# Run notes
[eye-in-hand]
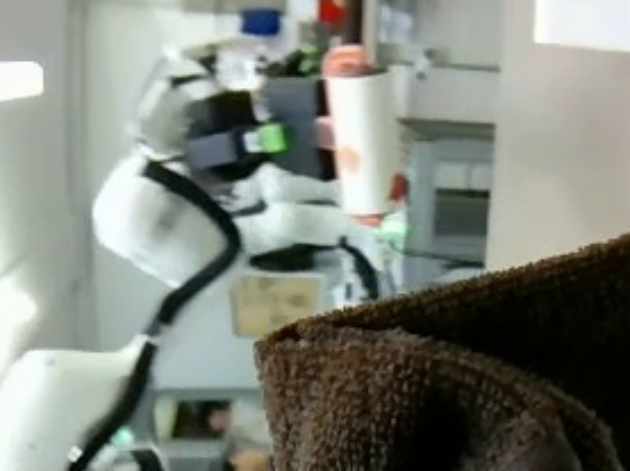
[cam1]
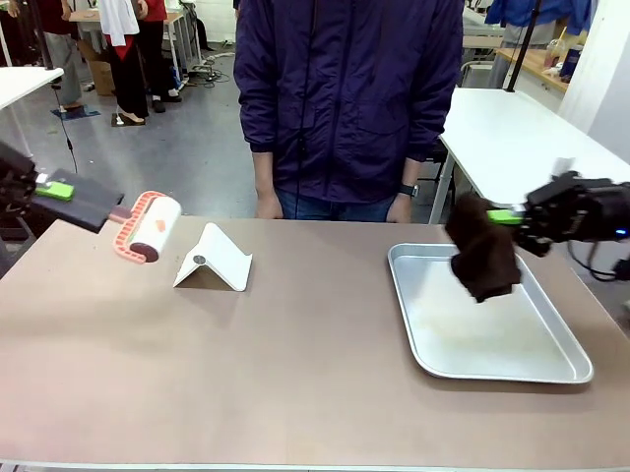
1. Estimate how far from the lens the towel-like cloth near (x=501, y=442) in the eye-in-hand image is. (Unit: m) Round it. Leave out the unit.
0.1
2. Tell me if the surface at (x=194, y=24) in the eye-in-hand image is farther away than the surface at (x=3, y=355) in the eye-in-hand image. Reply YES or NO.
YES
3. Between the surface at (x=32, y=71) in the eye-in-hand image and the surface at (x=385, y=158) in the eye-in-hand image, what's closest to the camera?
surface at (x=385, y=158) in the eye-in-hand image
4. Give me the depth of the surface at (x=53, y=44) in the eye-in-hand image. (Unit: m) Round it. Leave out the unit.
4.8
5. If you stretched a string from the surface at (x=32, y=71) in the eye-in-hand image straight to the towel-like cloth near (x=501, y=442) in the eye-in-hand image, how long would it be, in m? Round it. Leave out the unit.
4.8
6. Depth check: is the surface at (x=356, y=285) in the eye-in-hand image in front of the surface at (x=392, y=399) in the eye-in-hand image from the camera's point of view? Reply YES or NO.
NO
